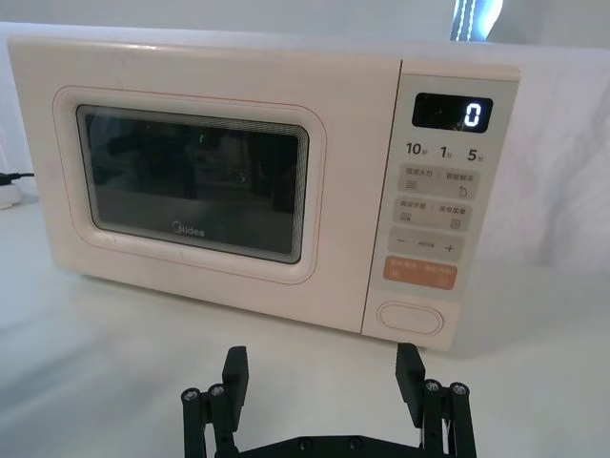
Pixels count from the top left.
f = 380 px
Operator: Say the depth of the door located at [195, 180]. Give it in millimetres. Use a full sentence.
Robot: The door located at [195, 180] appears at a camera distance of 335 millimetres.
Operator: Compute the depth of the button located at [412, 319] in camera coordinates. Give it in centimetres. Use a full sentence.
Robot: In this image, the depth of the button located at [412, 319] is roughly 33.0 centimetres.
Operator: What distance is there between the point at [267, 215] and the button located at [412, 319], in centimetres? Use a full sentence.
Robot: Going straight from the point at [267, 215] to the button located at [412, 319] covers 15.7 centimetres.
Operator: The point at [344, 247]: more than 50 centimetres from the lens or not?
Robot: no
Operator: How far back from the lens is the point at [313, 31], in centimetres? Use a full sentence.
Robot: Looking through the camera, the point at [313, 31] is about 62.7 centimetres away.
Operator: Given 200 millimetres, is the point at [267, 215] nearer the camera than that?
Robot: no
